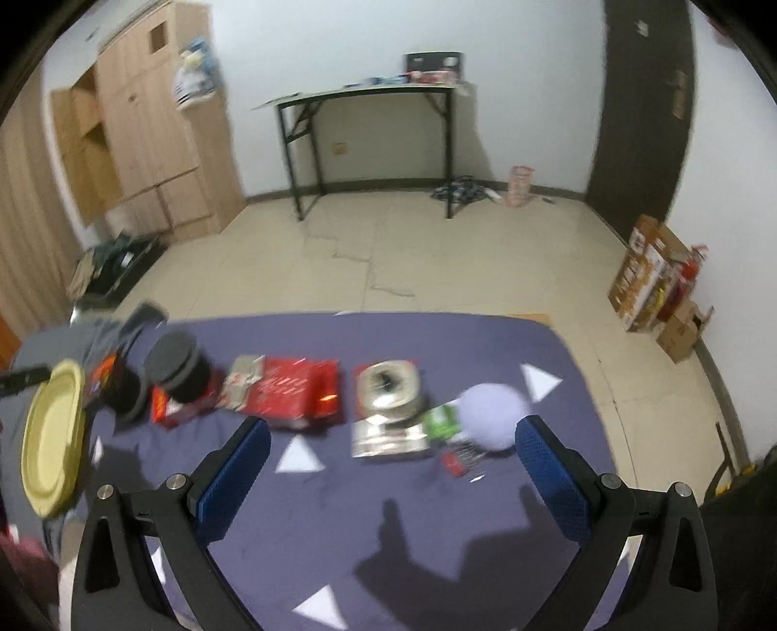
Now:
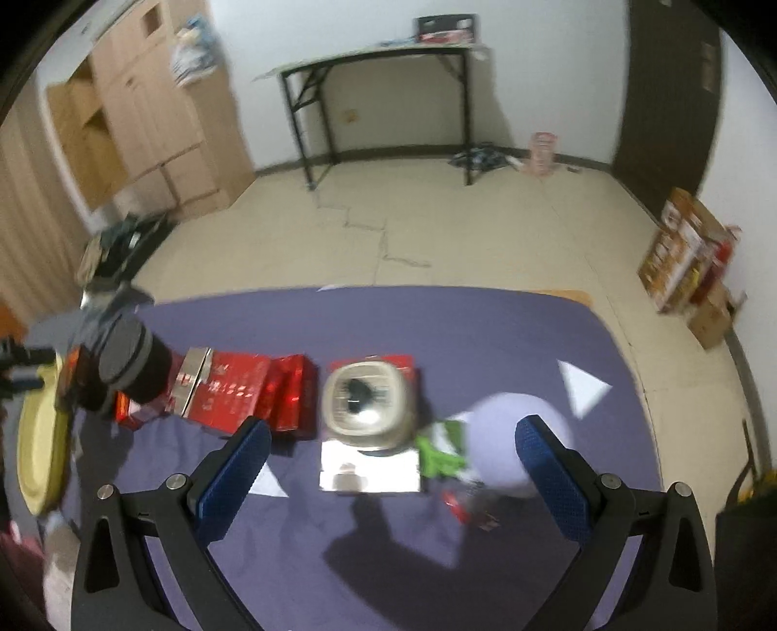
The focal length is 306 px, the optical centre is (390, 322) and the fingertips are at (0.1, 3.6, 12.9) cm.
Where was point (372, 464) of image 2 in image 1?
[392, 434]
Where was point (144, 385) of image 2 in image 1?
[187, 388]
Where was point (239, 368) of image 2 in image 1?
[287, 371]
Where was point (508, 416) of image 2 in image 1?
[489, 395]
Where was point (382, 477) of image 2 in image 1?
[399, 443]
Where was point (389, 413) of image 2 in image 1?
[410, 392]
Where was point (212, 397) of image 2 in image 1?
[264, 393]
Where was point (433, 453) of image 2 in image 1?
[435, 424]
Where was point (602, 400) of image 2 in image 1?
[555, 389]
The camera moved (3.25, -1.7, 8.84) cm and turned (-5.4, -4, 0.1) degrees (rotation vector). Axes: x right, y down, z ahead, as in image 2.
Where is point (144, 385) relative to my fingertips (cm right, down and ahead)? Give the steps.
Match in image 1: (187, 388)
Lens distortion: too large to triangulate
Depth by eye ≈ 21.4 cm
Right of the camera ≈ -23.1 cm
Down from the camera ≈ 5.9 cm
Offset = (right, down, depth) - fingertips = (-23.1, 5.9, 21.4) - (0.1, 3.6, 12.9) = (-23.2, 2.3, 8.5) cm
Between the fingers? no
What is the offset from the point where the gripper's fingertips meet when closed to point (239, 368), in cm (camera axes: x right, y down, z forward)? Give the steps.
Match in image 1: (287, 371)
Lens distortion: too large to triangulate
Depth by eye ≈ 22.1 cm
Right of the camera ≈ -12.0 cm
Down from the camera ≈ 3.7 cm
Offset = (right, down, depth) - fingertips = (-12.0, 3.7, 22.1) - (0.1, 3.6, 12.9) = (-12.1, 0.1, 9.2) cm
Between the fingers? no
